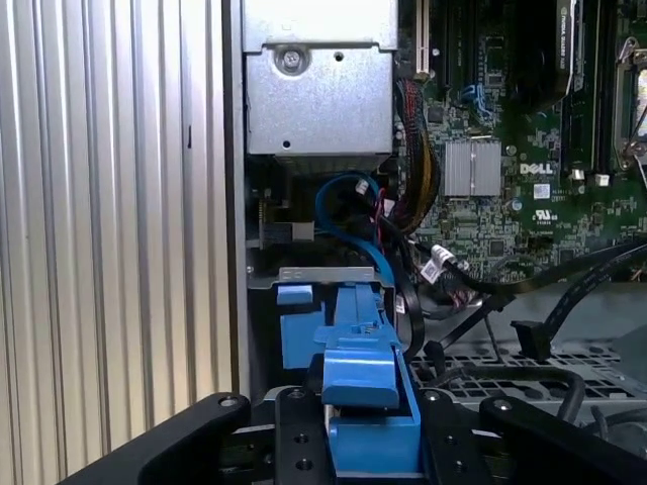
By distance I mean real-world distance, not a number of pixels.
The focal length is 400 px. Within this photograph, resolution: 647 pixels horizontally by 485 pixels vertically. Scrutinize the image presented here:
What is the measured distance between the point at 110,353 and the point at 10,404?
0.101 metres

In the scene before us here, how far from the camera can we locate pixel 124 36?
326 millimetres

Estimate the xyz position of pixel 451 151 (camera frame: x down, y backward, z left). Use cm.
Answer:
(-7.4, -30.8, -9.8)

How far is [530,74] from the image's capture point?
0.871 ft

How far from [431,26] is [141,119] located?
0.244 m

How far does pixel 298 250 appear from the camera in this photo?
23.6 cm

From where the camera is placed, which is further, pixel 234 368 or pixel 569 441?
pixel 234 368

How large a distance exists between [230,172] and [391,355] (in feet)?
0.335

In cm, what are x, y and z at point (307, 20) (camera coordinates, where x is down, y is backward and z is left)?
(-9.5, -16.6, 0.7)

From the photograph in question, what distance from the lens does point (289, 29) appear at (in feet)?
0.546

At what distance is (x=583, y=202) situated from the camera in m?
0.319

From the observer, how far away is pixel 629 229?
1.054ft

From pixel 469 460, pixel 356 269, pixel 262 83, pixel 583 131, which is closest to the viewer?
pixel 469 460

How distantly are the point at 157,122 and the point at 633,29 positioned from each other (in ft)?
1.265

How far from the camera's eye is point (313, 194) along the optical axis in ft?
0.842

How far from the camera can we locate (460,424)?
0.098m

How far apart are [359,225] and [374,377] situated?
157 millimetres

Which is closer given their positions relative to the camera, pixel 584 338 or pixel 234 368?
pixel 234 368

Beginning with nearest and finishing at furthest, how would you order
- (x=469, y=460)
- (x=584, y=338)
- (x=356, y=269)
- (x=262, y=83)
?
(x=469, y=460) < (x=262, y=83) < (x=356, y=269) < (x=584, y=338)

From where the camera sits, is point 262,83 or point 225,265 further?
point 225,265

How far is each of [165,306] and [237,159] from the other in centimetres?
22.0

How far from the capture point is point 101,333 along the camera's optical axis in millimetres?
346

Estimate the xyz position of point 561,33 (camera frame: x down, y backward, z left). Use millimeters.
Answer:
(-128, -238, -143)
